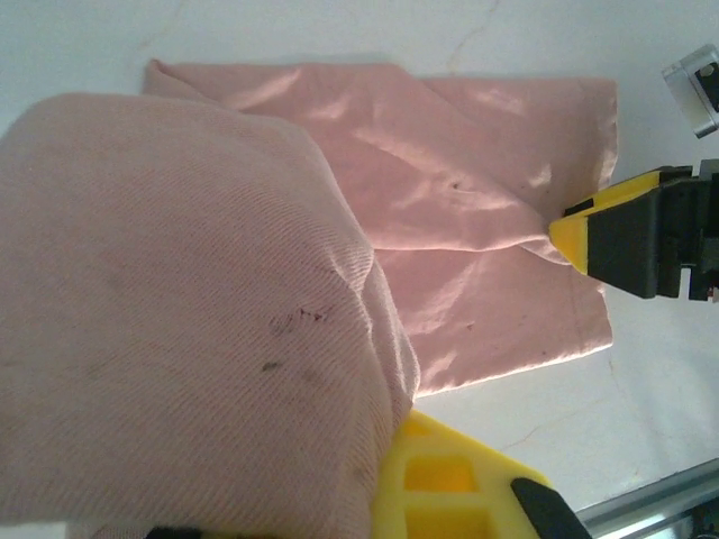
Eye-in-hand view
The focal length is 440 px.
Taking the held cloth at pixel (169, 314) as the reference, point (449, 212) is farther away by 0.231 m.
Taking the yellow-and-black block at pixel (629, 236) as the reference, point (570, 64) is farther away by 0.071 m.
Taking point (203, 209) as the reference, point (621, 254) is farther away by 0.173 m.
Taking point (218, 217) as the reference, point (65, 60) is farther away by 0.151 m.
From the viewpoint of this photo, point (602, 172) is 0.327 m away.
The distance from the held cloth at pixel (169, 314) to point (621, 254) is 0.251 m.
